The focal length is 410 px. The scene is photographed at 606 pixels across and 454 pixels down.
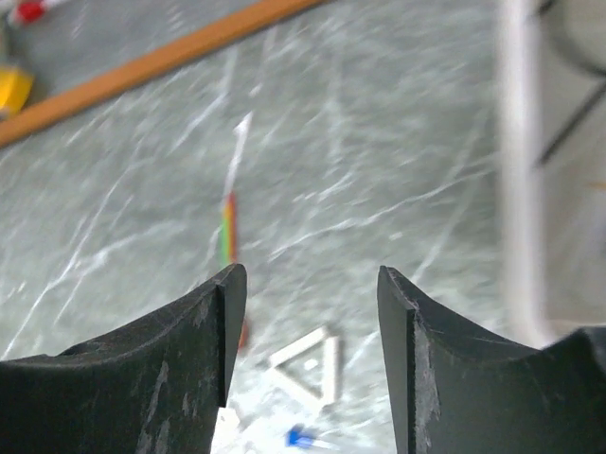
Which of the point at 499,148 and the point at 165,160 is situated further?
the point at 165,160

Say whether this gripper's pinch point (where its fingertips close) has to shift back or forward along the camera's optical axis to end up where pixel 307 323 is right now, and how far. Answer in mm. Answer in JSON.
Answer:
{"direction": "forward", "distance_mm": 207}

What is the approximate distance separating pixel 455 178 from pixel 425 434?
29.2cm

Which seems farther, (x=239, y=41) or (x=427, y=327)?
(x=239, y=41)

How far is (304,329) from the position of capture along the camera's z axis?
14.04 inches

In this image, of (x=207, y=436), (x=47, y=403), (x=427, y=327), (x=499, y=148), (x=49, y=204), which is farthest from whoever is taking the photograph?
(x=49, y=204)

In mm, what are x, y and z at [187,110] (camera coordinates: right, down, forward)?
(-114, -116, 415)

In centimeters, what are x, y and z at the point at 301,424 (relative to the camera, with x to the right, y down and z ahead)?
(-0.1, 16.6, 34.6)

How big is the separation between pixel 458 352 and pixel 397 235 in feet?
0.94

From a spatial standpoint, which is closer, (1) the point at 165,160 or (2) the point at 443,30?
(2) the point at 443,30

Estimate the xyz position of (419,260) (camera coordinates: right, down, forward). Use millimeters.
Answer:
(99, 28, 341)

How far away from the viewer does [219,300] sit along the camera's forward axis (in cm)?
12.7

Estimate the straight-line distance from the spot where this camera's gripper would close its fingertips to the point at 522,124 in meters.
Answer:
0.14

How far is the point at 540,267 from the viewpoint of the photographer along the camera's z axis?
317 millimetres

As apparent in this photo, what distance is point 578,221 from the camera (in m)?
0.31

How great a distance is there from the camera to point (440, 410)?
0.07 meters

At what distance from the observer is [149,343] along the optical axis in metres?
0.08

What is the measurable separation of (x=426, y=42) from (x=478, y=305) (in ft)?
0.78

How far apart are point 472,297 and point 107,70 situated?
1.397 ft

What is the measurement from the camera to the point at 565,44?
1.101 ft

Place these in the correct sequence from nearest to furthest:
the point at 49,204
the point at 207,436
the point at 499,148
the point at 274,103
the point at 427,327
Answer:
1. the point at 427,327
2. the point at 207,436
3. the point at 499,148
4. the point at 274,103
5. the point at 49,204

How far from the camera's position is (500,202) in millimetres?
331

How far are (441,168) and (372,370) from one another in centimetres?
18.0

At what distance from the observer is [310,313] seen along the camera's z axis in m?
0.36

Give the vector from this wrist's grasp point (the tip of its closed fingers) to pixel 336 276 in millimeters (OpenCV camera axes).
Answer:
(26, 25, 207)

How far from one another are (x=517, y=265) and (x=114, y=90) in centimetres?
40.9

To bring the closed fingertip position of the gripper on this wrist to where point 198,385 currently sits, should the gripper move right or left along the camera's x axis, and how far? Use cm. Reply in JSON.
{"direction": "left", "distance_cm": 3.0}
